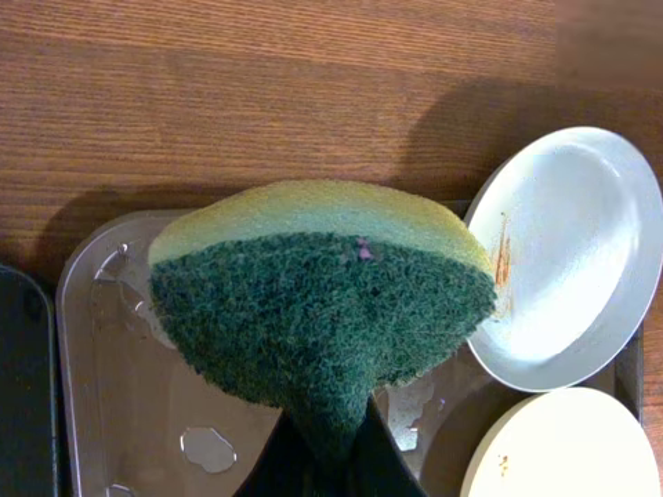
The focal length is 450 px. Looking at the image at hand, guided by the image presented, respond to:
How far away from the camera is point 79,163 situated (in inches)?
9.46

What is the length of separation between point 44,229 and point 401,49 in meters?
0.241

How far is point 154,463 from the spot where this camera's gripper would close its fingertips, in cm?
21.1

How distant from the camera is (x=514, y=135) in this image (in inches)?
13.00

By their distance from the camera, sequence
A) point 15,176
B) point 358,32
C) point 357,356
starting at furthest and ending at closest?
1. point 358,32
2. point 15,176
3. point 357,356

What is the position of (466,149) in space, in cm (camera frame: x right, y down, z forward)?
(9.6, -7.0, 31.7)

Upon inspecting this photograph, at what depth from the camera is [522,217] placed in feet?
1.036

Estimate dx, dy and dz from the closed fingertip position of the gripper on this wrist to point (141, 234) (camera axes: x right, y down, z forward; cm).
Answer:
(-10.4, -4.2, 15.1)

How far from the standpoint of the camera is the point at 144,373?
254 millimetres

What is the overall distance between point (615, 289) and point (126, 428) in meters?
0.365

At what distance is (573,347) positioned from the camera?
1.135 ft

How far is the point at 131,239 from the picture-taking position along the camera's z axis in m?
0.246

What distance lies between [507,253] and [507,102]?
0.111 metres

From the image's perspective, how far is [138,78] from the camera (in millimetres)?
248

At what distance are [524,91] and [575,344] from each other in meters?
0.198

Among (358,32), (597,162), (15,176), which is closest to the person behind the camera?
(15,176)

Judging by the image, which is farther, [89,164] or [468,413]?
[468,413]

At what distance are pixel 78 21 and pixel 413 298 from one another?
25.5cm

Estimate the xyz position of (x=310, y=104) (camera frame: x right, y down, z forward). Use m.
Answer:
(-0.013, -0.090, 0.280)

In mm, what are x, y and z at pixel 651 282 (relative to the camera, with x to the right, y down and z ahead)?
(249, 26, 343)

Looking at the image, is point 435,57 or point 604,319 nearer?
point 435,57

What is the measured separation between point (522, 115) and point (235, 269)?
0.322m

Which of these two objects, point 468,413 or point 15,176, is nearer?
point 15,176

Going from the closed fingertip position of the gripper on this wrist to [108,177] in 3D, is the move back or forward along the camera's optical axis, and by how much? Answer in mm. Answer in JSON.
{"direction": "forward", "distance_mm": 150}

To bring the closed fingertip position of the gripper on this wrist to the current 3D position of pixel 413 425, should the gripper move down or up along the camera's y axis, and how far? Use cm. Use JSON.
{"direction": "down", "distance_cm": 9.0}

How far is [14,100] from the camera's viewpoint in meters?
0.230

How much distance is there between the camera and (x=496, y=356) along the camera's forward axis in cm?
31.6
